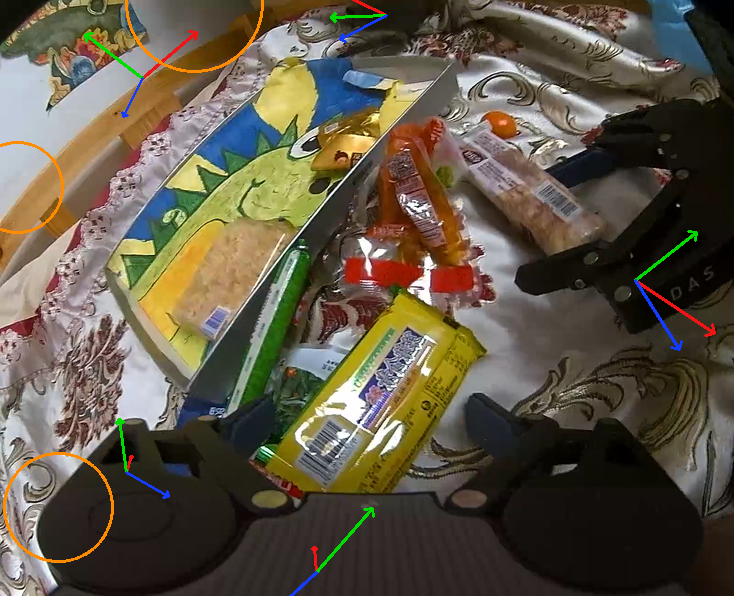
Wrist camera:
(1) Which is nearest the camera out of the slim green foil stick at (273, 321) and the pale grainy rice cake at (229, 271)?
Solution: the slim green foil stick
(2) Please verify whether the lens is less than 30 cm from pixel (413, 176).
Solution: yes
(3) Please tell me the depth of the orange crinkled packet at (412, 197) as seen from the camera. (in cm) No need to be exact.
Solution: 17 cm
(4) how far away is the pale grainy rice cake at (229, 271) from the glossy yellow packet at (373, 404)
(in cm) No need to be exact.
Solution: 15 cm
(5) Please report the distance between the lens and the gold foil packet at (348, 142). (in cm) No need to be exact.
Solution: 24 cm
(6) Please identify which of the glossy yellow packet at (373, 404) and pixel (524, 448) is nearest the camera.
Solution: pixel (524, 448)
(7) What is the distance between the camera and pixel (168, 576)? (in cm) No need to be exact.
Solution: 3 cm
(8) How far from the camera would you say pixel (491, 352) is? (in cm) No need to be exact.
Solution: 16 cm
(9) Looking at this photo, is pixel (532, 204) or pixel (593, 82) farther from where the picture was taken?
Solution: pixel (593, 82)
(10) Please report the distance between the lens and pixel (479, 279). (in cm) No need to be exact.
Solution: 18 cm
